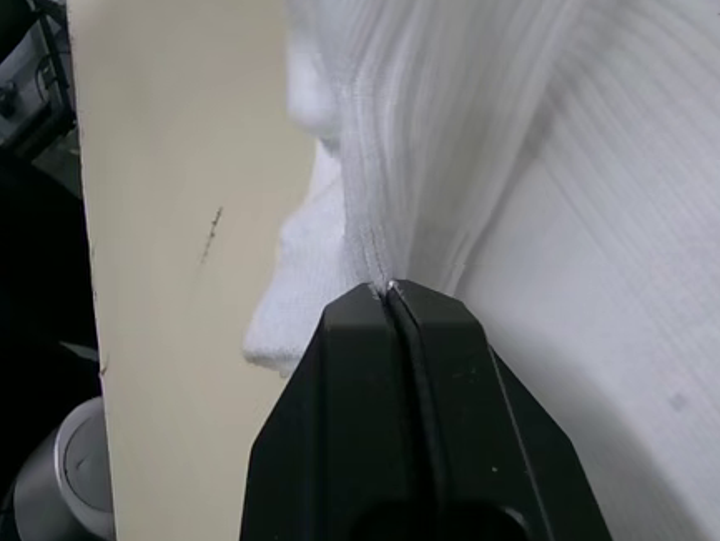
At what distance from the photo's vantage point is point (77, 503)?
30.6 centimetres

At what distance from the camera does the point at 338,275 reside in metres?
0.115

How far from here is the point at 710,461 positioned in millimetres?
85

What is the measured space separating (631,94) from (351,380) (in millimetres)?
66

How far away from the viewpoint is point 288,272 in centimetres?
14.0

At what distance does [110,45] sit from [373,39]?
19.5 centimetres

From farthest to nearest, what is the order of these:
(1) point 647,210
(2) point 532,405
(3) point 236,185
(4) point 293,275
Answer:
(3) point 236,185 > (4) point 293,275 > (1) point 647,210 > (2) point 532,405

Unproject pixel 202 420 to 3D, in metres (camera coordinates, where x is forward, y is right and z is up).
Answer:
(0.147, -0.036, -0.033)

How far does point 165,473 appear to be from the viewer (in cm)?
14.7

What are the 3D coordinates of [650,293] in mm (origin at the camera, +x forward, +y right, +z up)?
(95, 41, -3)

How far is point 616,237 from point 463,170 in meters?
0.025

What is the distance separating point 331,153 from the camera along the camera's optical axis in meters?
0.152

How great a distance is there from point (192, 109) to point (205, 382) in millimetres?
94

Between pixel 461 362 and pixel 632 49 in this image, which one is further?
pixel 632 49

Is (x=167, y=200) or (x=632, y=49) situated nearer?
(x=632, y=49)

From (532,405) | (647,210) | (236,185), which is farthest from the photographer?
(236,185)

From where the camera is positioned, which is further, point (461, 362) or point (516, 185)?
point (516, 185)

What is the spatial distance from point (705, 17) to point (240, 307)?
0.109 meters

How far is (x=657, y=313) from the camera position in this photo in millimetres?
94

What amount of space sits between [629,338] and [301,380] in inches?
1.97

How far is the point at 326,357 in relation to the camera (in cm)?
7.1

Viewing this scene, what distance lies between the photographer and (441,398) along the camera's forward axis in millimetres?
66

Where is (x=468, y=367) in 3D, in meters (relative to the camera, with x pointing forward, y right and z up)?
(0.071, 0.011, -0.010)
